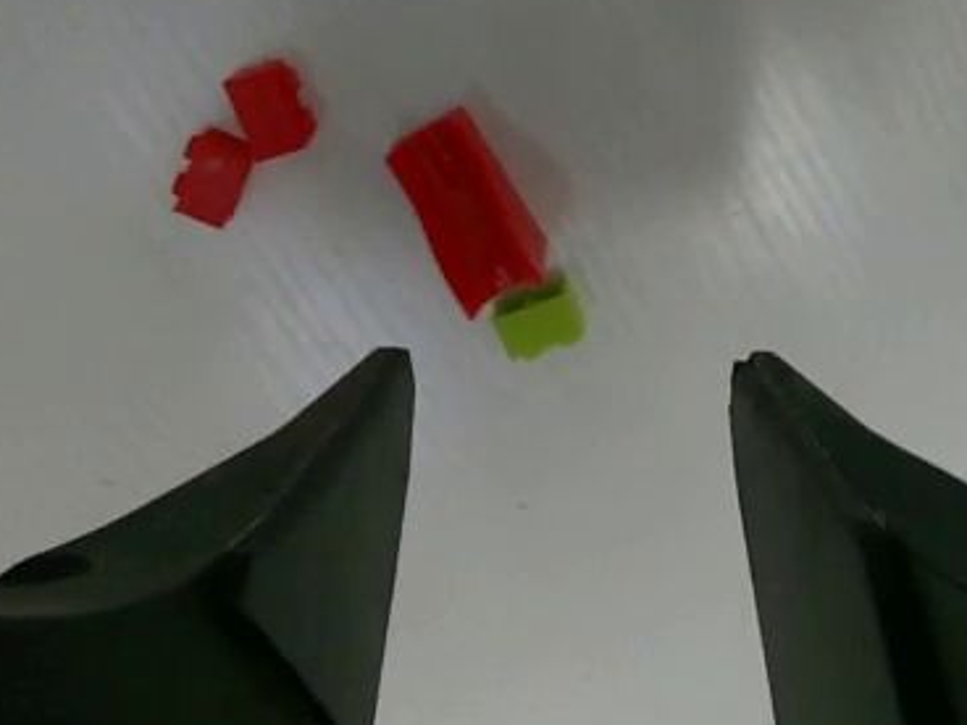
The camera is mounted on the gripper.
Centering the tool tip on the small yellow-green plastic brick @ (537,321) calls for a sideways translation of 0.007 m left.
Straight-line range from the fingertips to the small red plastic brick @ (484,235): 0.049 m.
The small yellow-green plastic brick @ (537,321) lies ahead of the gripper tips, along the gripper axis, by 0.037 m.
